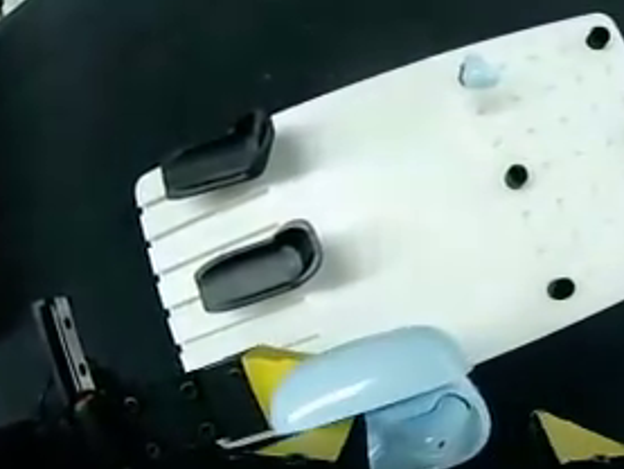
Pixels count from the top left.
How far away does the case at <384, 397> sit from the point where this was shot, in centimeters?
9.8cm.

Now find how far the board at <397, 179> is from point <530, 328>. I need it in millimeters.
101mm.

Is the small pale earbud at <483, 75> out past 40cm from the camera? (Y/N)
N.

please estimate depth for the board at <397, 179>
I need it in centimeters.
23.5cm.

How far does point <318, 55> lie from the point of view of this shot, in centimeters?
26.5cm.

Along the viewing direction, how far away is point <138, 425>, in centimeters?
12.9cm.

